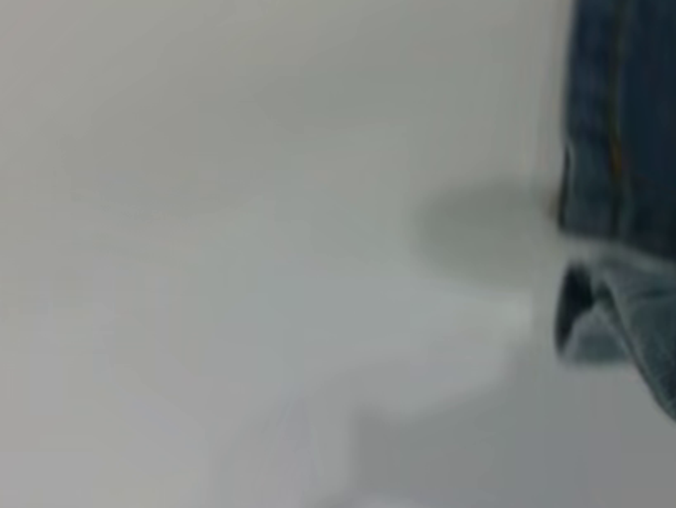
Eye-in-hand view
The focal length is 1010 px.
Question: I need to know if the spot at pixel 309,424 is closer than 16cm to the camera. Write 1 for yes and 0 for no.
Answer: 0

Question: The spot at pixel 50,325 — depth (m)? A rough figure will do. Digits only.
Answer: 0.28

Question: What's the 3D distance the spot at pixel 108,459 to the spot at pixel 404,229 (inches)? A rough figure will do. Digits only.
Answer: 4

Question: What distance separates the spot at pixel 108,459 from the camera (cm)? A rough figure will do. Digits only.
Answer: 26

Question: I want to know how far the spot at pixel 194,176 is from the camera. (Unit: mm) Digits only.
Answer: 267

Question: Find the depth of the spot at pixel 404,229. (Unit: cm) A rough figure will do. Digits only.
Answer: 24

